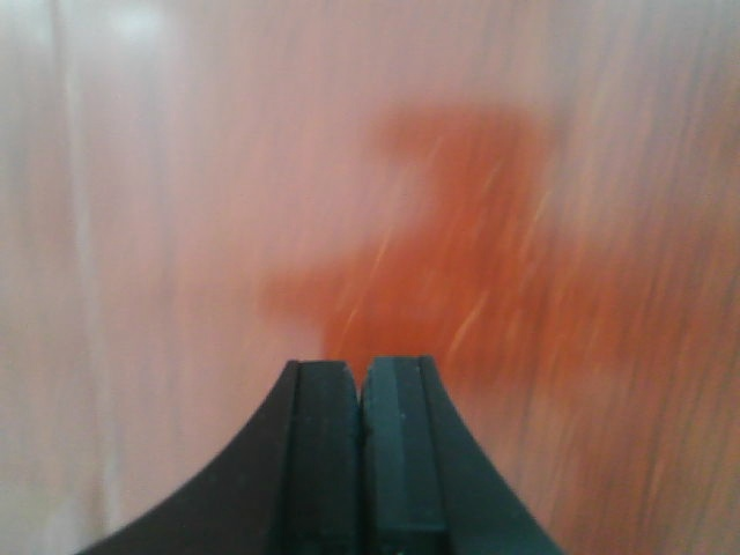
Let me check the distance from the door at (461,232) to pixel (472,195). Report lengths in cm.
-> 1.0 cm.
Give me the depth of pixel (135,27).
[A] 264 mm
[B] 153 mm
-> B
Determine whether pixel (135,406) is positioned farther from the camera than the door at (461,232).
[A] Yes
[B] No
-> A
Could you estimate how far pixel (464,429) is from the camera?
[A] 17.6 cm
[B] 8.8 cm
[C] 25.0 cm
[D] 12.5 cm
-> B
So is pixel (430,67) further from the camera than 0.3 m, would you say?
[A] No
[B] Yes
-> A
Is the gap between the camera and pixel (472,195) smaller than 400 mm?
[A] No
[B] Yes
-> B
